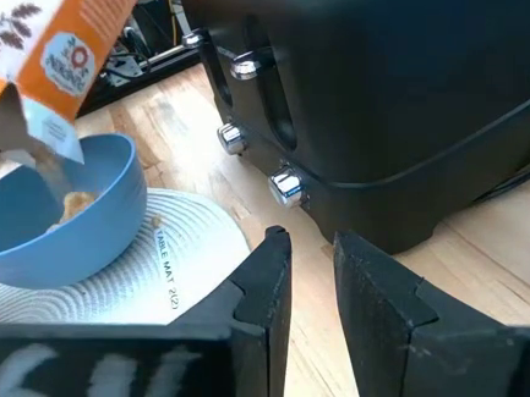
From the look of it, the blue bowl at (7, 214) is 342 mm from the camera.
Measured sideways from the fingers, the position of the blue bowl is 241 mm left.
